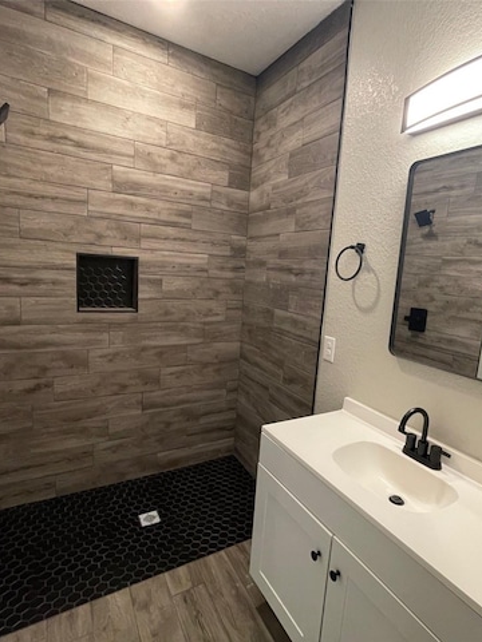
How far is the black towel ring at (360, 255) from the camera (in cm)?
162.5
